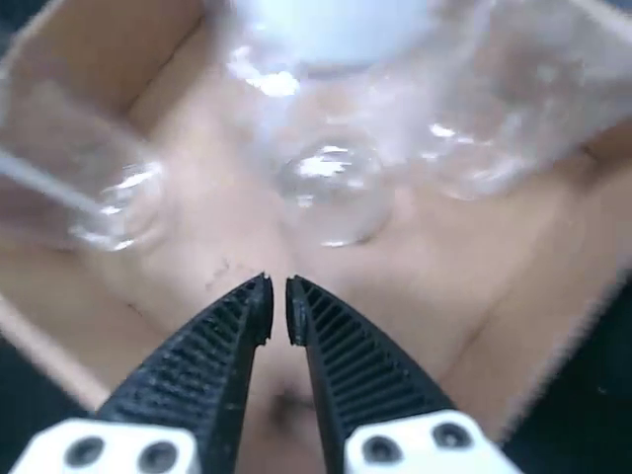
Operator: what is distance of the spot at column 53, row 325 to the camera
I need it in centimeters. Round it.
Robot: 11 cm.
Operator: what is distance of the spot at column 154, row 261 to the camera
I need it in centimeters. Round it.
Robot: 16 cm.
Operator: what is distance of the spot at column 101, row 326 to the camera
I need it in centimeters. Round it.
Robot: 13 cm.
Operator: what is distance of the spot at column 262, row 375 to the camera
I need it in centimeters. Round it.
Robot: 15 cm.
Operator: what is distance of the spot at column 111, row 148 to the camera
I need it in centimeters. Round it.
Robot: 17 cm.
